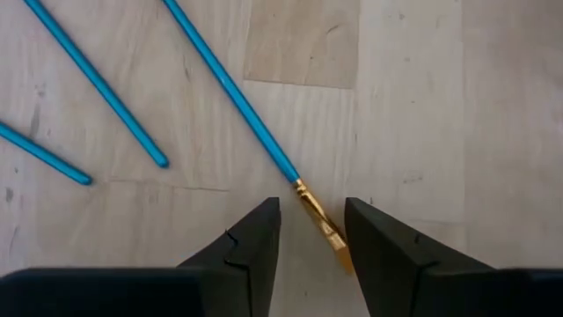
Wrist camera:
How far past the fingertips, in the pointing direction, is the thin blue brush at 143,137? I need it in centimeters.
~1.1 cm
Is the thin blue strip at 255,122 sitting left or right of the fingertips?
left
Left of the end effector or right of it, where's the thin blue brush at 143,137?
left
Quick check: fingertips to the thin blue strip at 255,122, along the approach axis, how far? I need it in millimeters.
~16 mm
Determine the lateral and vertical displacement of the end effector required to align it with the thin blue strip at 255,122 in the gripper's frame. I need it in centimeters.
left: 2.1 cm; up: 3.0 cm
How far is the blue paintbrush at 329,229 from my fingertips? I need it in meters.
~0.011 m
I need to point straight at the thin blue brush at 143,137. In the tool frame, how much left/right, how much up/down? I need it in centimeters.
left: 6.5 cm; up: 2.5 cm
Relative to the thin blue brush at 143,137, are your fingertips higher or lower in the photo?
lower
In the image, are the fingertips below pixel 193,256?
no
